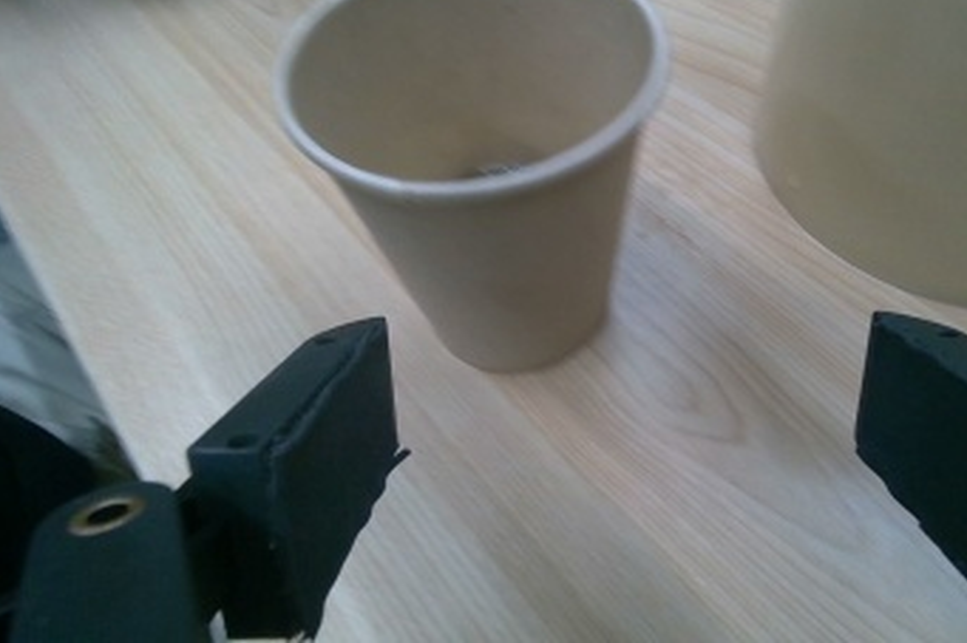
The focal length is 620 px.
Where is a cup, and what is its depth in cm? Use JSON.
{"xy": [472, 72], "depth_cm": 15.6}
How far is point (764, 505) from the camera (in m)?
0.15
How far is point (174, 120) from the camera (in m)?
0.23
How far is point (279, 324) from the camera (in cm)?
17.9
